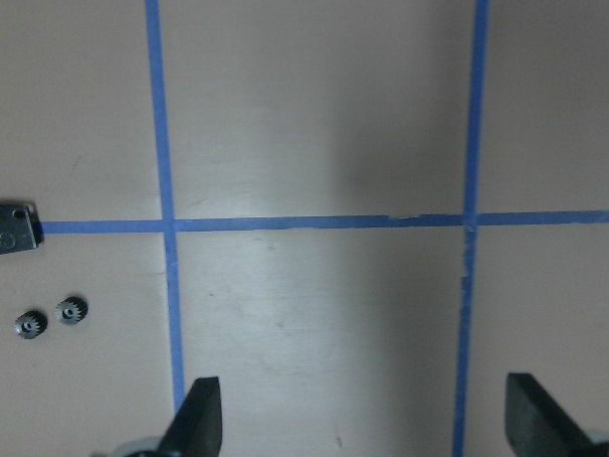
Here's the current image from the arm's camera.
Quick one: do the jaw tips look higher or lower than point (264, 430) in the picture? Higher.
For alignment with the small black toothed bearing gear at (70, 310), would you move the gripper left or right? Left.
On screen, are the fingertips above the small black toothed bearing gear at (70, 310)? No.
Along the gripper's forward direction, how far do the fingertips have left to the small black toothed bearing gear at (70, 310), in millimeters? 222 mm.
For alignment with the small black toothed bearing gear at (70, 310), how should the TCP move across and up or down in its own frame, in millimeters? Left by 225 mm; down by 46 mm.
